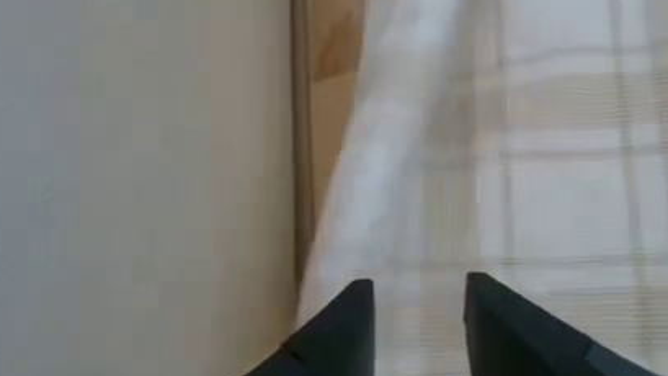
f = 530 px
which is nearer, point (570,228) or point (378,40)
point (570,228)
What's the depth of point (435,295) in this frame?
19.0 cm
What distance is point (574,161) from the camera at?
18.2 cm
Please compute the straight-line distance between point (425,340) and point (574,161).
8.4 cm
